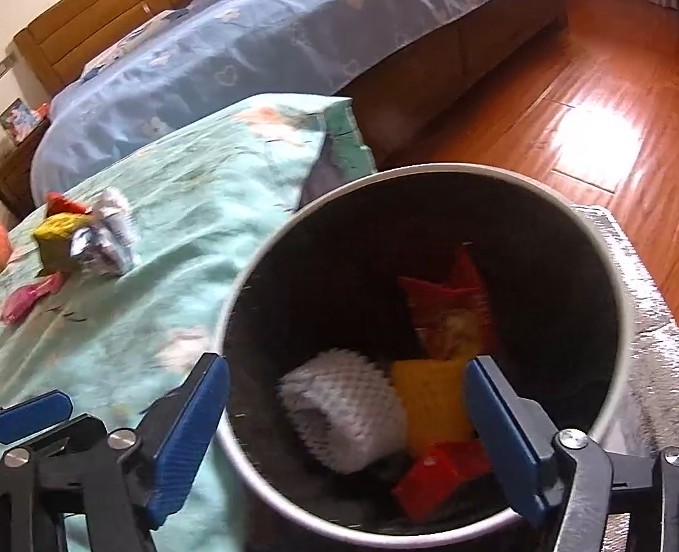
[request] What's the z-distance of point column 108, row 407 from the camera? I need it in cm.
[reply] I'd say 17.5 centimetres.
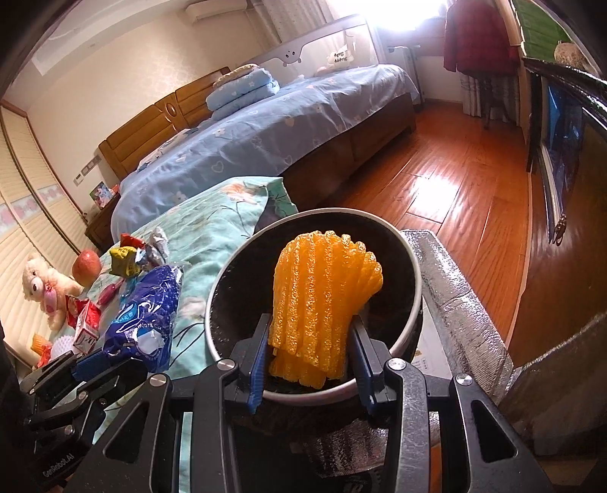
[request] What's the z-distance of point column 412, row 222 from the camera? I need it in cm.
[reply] I'd say 82.7 centimetres.
